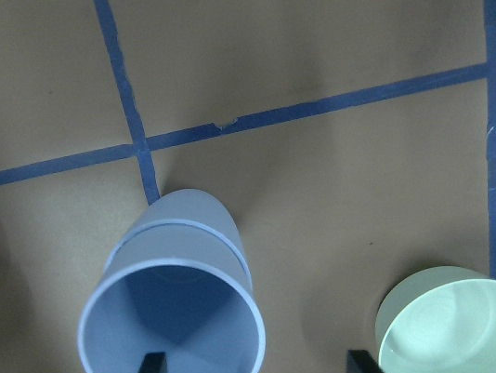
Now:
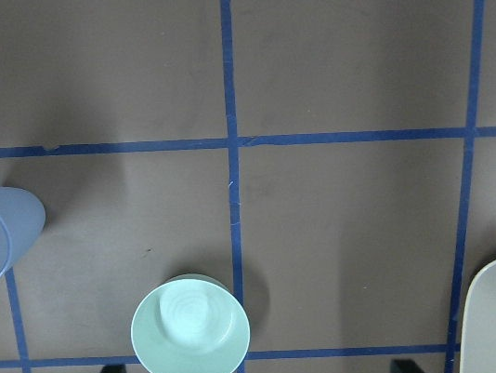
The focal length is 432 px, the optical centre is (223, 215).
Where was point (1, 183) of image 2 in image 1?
[162, 187]
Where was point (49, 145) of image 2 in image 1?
[223, 120]
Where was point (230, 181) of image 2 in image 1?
[490, 127]
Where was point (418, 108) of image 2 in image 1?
out of view
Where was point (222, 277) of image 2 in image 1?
[474, 263]
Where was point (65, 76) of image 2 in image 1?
[238, 12]
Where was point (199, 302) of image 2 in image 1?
[443, 304]
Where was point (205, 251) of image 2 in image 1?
[451, 233]
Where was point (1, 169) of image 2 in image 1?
[159, 167]
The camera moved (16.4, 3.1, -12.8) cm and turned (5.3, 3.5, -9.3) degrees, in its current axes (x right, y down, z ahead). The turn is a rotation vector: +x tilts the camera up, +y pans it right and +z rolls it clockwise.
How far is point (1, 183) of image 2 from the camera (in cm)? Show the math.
In image 1: (162, 187)
Lens distortion: small
With the camera's turn undone = (162, 187) rotated by (-5.3, -3.5, 9.3) degrees = (137, 215)
Shift in x = 137 − 1 = 136 px
Pixels from centre = 137 − 223 = -86 px
Depth = (focal length × move right − pixels from centre × move ahead) / shift = (432 × 16.4 − (-86) × (-12.8)) / 136 = (7084.8 − 1100.8) / 136 = 5984 / 136 = 44.0 cm
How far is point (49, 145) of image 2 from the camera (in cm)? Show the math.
In image 1: (223, 120)
Lens distortion: small
With the camera's turn undone = (223, 120) rotated by (-5.3, -3.5, 9.3) degrees = (209, 160)
Shift in x = 209 − 49 = 160 px
Pixels from centre = 209 − 223 = -14 px
Depth = (focal length × move right − pixels from centre × move ahead) / shift = (432 × 16.4 − (-14) × (-12.8)) / 160 = (7084.8 − 179.2) / 160 = 6905.6 / 160 = 43.2 cm
